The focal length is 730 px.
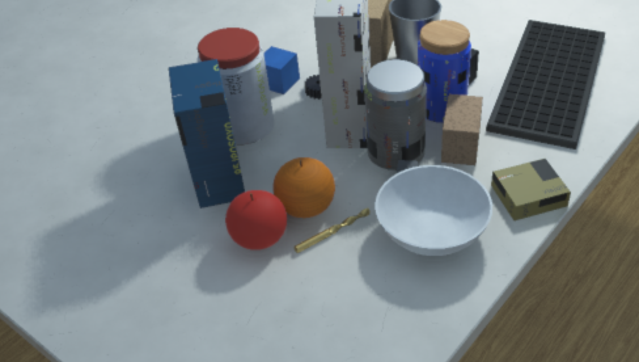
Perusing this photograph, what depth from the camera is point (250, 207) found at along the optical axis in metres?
0.874

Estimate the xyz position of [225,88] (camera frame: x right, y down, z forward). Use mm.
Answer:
(-123, -122, 991)

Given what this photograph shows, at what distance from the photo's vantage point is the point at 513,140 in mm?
1025

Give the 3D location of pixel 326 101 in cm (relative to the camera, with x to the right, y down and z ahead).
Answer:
(1.0, -10.6, 98.7)

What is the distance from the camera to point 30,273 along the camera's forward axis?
91.9 centimetres

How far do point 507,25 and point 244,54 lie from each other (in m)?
0.512

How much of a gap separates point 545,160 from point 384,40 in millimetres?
341

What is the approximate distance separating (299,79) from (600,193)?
4.269 feet

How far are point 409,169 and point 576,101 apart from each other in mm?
309

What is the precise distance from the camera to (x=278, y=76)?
1.125m

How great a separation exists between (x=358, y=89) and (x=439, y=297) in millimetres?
299

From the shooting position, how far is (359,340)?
2.640 ft

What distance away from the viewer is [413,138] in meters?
0.959

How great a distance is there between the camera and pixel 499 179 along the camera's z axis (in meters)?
0.932

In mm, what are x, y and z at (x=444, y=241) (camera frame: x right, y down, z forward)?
(154, 75, 892)

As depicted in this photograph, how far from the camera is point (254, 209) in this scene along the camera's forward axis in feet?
2.864

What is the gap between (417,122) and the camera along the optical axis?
0.946 meters
